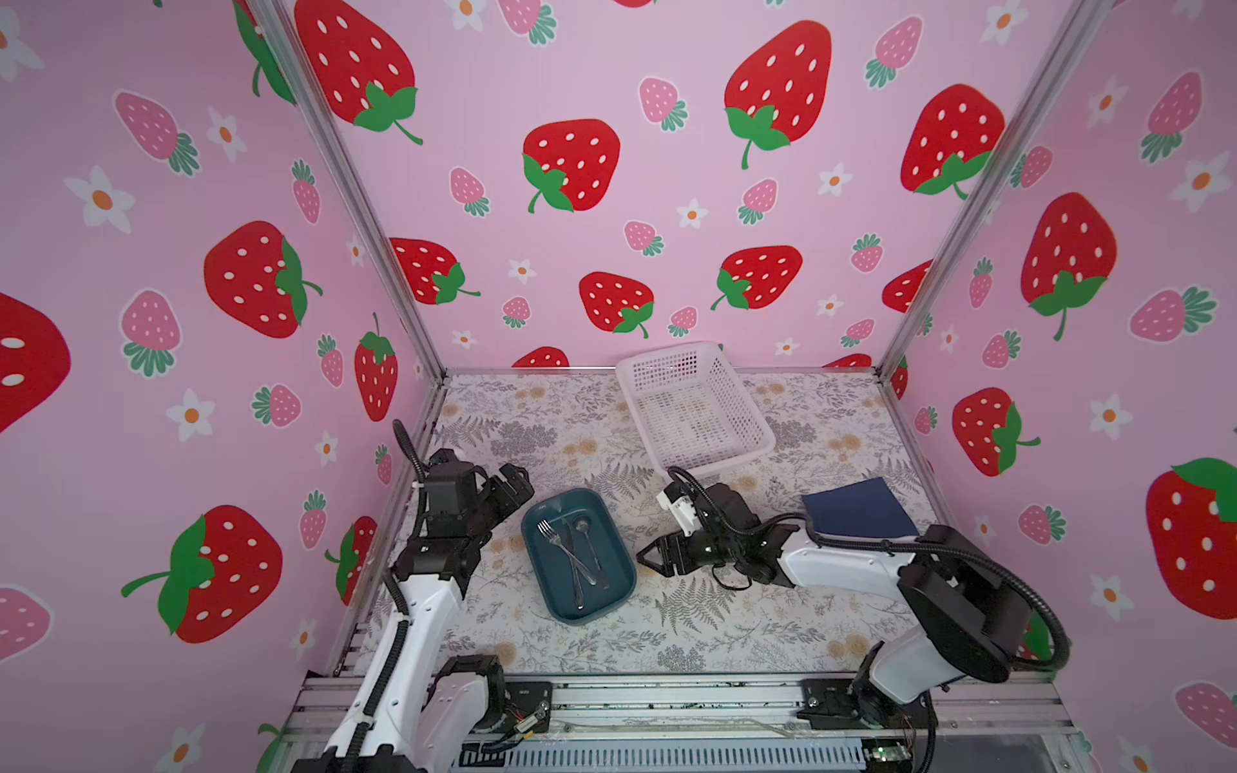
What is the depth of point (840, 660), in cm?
80.1
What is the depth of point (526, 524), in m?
0.91
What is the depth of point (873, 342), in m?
1.22
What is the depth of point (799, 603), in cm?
85.9
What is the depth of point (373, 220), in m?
0.94
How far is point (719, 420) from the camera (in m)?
1.13
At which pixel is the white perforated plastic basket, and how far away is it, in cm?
(694, 416), 113.8 cm
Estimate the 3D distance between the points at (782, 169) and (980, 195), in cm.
38.6
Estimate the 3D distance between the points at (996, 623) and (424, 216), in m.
1.11
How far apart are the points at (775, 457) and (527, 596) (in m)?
0.60
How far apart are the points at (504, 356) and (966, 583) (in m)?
1.08
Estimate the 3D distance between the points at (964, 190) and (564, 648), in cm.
114.9
